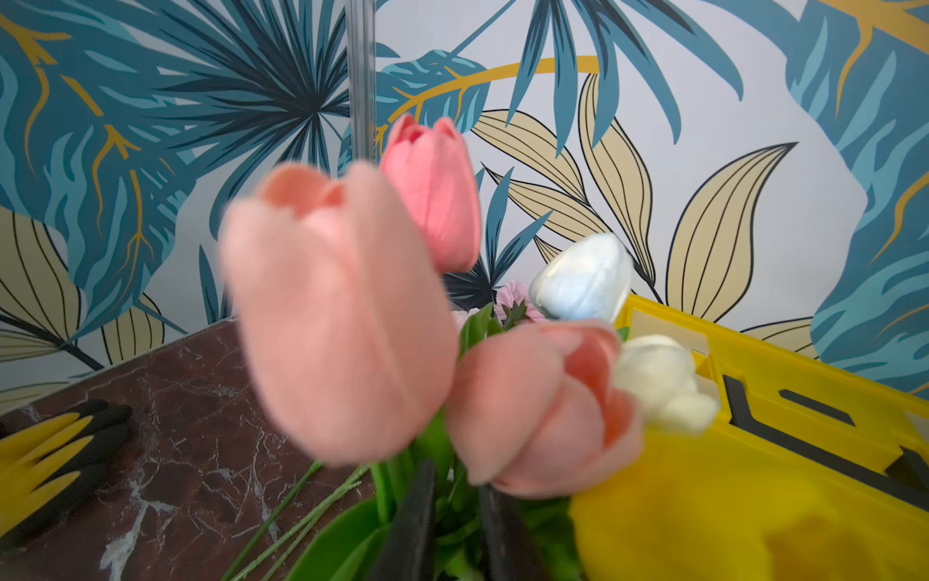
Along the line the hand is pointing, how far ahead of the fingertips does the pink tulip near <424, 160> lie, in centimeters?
3.5 cm or so.

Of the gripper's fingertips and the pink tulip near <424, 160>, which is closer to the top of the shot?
The pink tulip near <424, 160> is nearer the top of the shot than the gripper's fingertips.

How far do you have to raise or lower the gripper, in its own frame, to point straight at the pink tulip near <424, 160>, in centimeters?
The gripper should go 7.6 cm up.

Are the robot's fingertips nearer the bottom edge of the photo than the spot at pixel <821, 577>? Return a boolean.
False.

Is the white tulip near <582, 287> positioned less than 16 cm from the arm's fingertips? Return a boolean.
True

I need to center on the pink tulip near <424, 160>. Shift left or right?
Going by the photo, left.

